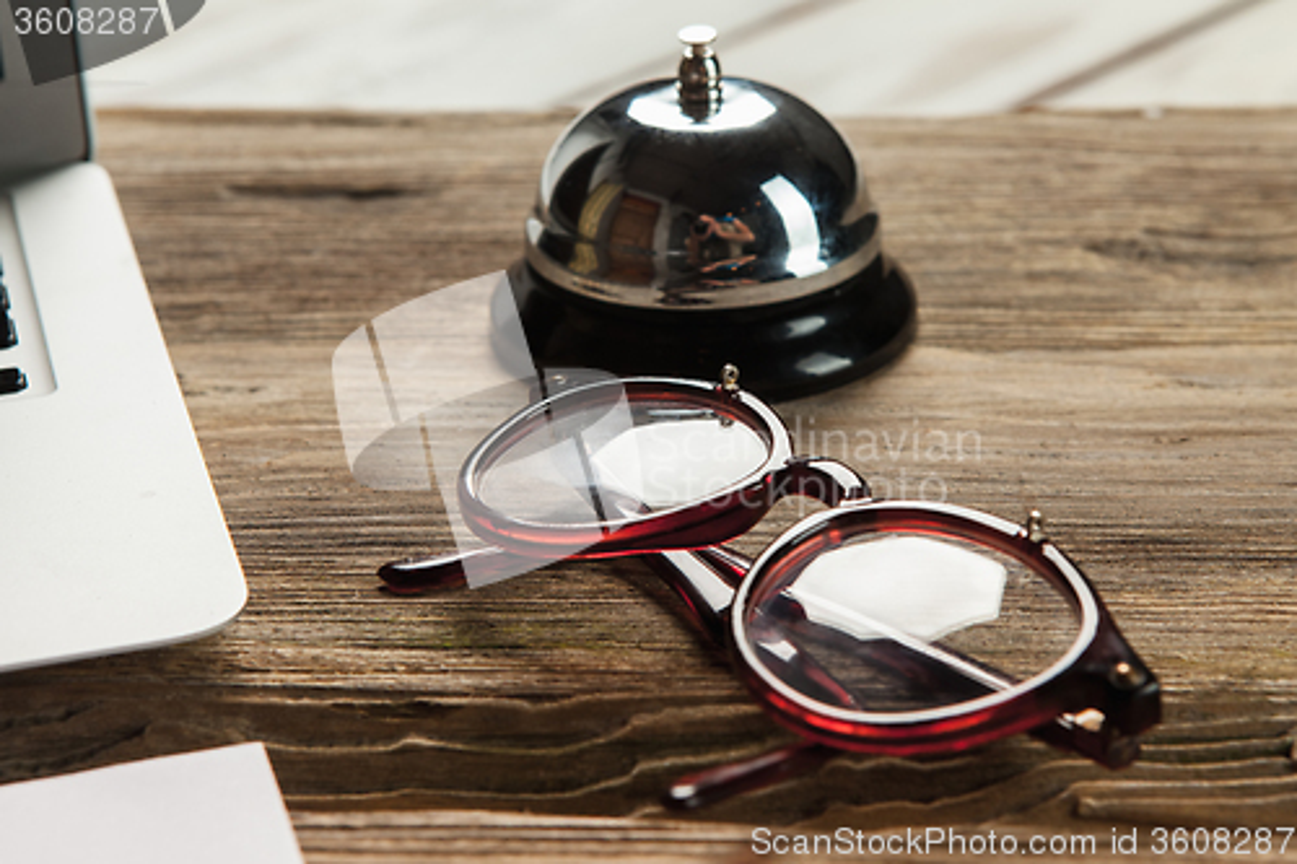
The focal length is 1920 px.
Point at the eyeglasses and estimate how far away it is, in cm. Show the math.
Pixel: (815, 592)
Edge pixels: (481, 444), (1158, 717)
Span in the image = √((1158 − 481)² + (717 − 444)²) = 730 px
Real span ≈ 11.6 cm
Distance from the camera = focal length × real span / span in the image = 1920 × 11.6 / 730 = 30.5 cm
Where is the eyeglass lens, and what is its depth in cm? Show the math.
Pixel: (906, 624)
Edge pixels: (743, 629), (1077, 618)
Span in the image = √((1077 − 743)² + (629 − 618)²) = 334 px
Real span ≈ 5.2 cm
Distance from the camera = focal length × real span / span in the image = 1920 × 5.2 / 334 = 29.9 cm
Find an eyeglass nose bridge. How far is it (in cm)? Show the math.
Pixel: (821, 481)
Edge pixels: (774, 478), (867, 486)
Span in the image = √((867 − 774)² + (486 − 478)²) = 93 px
Real span ≈ 1.6 cm
Distance from the camera = focal length × real span / span in the image = 1920 × 1.6 / 93 = 33.0 cm
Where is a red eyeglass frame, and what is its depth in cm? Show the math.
Pixel: (722, 590)
Edge pixels: (465, 465), (1158, 714)
Span in the image = √((1158 − 465)² + (714 − 465)²) = 736 px
Real span ≈ 11.6 cm
Distance from the camera = focal length × real span / span in the image = 1920 × 11.6 / 736 = 30.3 cm
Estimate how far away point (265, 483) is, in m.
0.357
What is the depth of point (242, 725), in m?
0.300
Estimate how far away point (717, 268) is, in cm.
36.7
